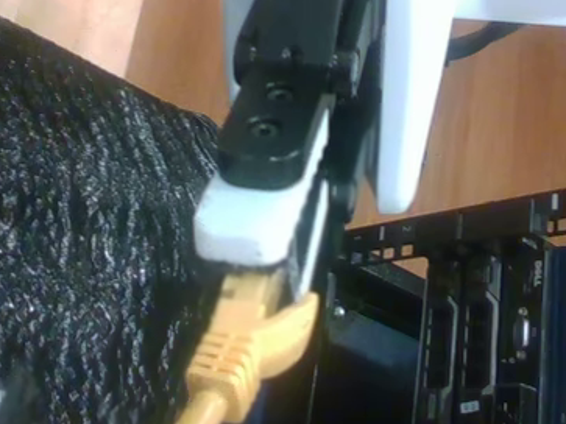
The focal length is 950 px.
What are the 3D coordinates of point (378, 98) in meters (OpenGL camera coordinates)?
(0.022, 0.026, -0.218)

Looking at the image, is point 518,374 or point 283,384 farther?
point 283,384

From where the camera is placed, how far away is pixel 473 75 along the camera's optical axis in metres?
2.463

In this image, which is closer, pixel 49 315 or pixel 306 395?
pixel 49 315

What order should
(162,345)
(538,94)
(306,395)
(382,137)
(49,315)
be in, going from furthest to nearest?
(538,94)
(306,395)
(162,345)
(49,315)
(382,137)

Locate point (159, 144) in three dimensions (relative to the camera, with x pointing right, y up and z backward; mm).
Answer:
(-75, 41, -577)

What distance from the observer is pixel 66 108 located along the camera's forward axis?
53.0cm

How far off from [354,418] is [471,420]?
0.521 ft

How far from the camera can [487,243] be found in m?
0.575

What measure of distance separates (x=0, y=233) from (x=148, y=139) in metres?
0.114

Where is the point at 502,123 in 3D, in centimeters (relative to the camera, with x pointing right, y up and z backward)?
(59.1, 23.7, -253.5)

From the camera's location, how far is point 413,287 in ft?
2.347

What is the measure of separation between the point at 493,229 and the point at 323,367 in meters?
0.170

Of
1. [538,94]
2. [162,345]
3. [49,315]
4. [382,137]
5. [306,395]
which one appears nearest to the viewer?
[382,137]

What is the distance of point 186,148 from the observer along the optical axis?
0.592 meters

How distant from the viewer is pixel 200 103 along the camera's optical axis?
69.22 inches

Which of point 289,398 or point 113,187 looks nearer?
point 113,187

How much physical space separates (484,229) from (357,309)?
0.157 meters

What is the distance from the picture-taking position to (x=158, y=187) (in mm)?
572

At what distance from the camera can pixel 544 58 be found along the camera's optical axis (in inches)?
109.17

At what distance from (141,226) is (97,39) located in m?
0.168

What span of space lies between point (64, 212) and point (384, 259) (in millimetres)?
235

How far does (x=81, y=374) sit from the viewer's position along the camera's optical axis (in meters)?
0.524
